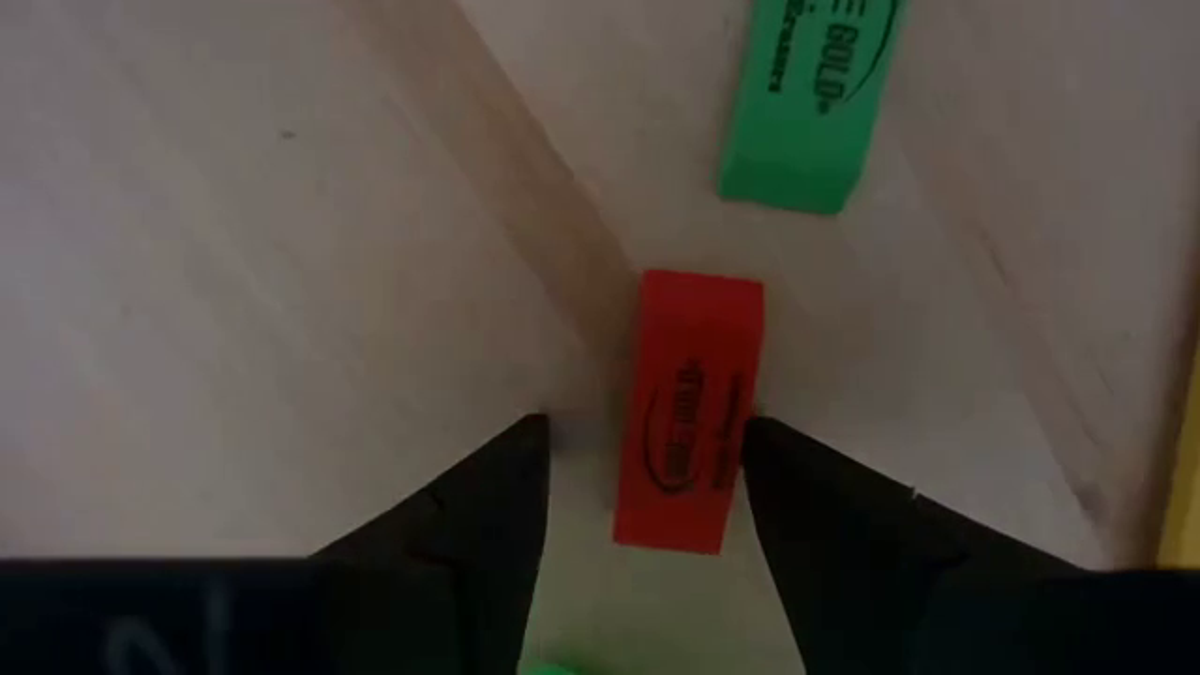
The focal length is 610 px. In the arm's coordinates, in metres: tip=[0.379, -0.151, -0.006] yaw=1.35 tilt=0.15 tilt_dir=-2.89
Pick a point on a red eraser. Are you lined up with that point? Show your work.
Red eraser: at (692, 441)
Where the gripper would land: (660, 448)
Error right in the picture ≈ 0.005 m
Error up in the picture ≈ 0.004 m
Picture right, in the arm's axes = (cos(yaw), sin(yaw)) = (cos(1.35), sin(1.35)) = (0.219, 0.976)
Picture up, in the arm's axes = (-sin(yaw), cos(yaw)) = (-0.976, 0.219)
Move = error right * picture right + error up * picture up = 0.005 * (0.219, 0.976) + 0.004 * (-0.976, 0.219) = (-0.003, 0.006) m
Target = tip + move = (0.379, -0.151) + (-0.003, 0.006) = (0.376, -0.145) m
Distance to move = sqrt((-0.003)^2 + 0.006^2) = 0.007 m
Lined up (within 0.02 m)? 0.007 < 0.02, so yes
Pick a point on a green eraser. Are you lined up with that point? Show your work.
Green eraser: at (803, 104)
Where the gripper would land: (660, 448)
Error right in the picture ≈ 0.020 m
Error up in the picture ≈ 0.057 m
Picture right, in the arm's axes = (cos(yaw), sin(yaw)) = (cos(1.35), sin(1.35)) = (0.219, 0.976)
Picture up, in the arm's axes = (-sin(yaw), cos(yaw)) = (-0.976, 0.219)
Move = error right * picture right + error up * picture up = 0.020 * (0.219, 0.976) + 0.057 * (-0.976, 0.219) = (-0.051, 0.032) m
Target = tip + move = (0.379, -0.151) + (-0.051, 0.032) = (0.328, -0.119) m
Distance to move = sqrt((-0.051)^2 + 0.032^2) = 0.060 m
Lined up (within 0.02 m)? 0.060 >= 0.02, so no
